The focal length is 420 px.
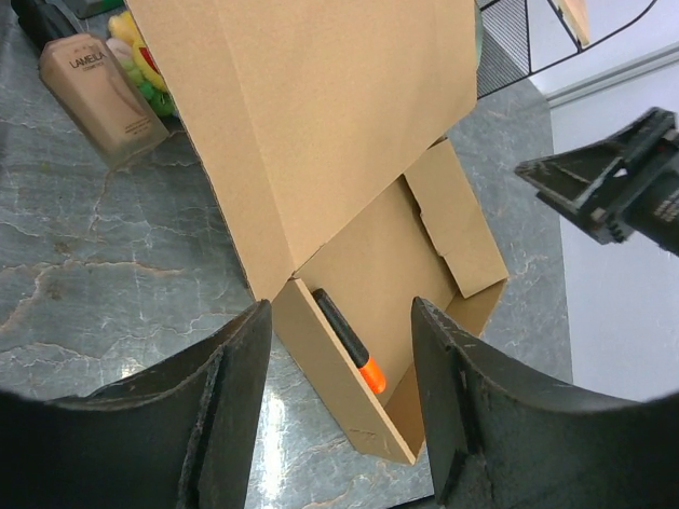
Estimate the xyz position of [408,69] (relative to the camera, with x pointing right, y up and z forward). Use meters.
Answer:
(0.057, 0.154, 0.350)

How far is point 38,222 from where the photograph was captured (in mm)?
234

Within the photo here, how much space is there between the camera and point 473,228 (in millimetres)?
473

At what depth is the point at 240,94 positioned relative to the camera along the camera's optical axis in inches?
8.43

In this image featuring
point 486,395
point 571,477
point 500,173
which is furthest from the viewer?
point 500,173

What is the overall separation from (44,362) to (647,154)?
44.6cm

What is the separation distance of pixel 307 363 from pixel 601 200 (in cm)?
28.2

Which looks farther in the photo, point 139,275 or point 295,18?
point 139,275

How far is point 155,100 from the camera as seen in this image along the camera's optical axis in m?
0.276

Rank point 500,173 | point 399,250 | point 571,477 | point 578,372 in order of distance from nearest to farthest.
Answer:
point 571,477
point 399,250
point 500,173
point 578,372

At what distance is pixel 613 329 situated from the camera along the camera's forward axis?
761mm

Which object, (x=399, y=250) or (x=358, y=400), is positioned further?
(x=399, y=250)

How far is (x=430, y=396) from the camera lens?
115 millimetres

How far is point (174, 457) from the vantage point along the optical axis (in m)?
0.065

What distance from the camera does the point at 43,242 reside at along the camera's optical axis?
0.767 ft

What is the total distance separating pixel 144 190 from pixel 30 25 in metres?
0.102

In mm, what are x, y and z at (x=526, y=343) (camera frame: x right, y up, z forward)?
(288, -137, 644)

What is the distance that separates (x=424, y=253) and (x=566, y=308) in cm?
46.5

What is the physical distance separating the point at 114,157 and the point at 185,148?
57 mm

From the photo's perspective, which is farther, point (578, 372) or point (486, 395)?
point (578, 372)

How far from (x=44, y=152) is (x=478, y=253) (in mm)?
413

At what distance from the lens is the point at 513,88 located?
76.8 cm

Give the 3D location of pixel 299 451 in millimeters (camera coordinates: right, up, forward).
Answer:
(-31, -154, 329)
